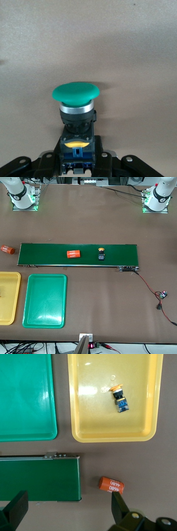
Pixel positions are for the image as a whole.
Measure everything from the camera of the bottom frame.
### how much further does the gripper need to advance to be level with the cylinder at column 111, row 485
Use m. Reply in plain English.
Looking down the gripper's axis, the fingertips are behind the cylinder at column 111, row 485 by 0.312 meters.

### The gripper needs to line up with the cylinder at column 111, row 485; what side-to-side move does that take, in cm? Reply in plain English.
The left/right gap between the gripper fingers and the cylinder at column 111, row 485 measures 12.0 centimeters to the right.

